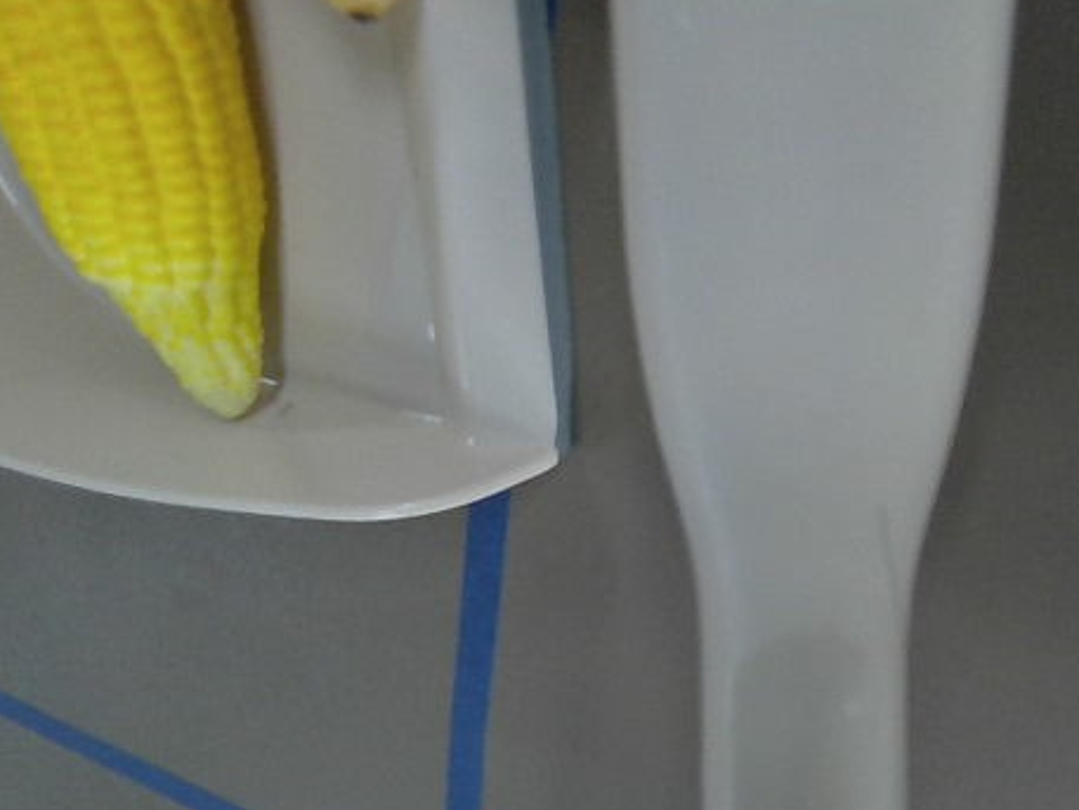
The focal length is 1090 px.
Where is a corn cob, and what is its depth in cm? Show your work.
Position in the image: (109, 74)
Edge pixels: (38, 204), (261, 165)
Apparent size = sqrt((261 - 38)^2 + (204 - 165)^2) = 226 px
True size ≈ 4.2 cm
Distance from the camera = focal length * true size / apparent size = 1090 * 4.2 / 226 = 20.3 cm
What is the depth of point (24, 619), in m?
0.320
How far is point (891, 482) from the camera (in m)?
0.148
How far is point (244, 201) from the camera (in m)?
0.216
